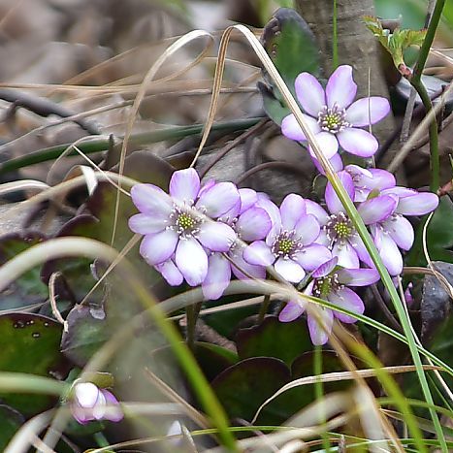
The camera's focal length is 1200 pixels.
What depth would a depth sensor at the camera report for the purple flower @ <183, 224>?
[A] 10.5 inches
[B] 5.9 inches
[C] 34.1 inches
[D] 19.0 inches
[A] 10.5 inches
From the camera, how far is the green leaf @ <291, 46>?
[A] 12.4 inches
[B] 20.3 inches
[A] 12.4 inches
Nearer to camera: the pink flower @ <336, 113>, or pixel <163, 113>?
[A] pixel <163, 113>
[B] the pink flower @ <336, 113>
[B] the pink flower @ <336, 113>
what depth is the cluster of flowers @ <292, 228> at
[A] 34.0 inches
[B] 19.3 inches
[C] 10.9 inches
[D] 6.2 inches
[C] 10.9 inches
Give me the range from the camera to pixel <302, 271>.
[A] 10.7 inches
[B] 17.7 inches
[A] 10.7 inches
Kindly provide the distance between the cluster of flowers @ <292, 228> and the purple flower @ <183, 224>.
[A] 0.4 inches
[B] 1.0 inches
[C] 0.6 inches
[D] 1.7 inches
[B] 1.0 inches
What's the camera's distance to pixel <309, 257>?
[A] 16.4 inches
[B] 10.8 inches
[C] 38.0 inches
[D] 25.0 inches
[B] 10.8 inches
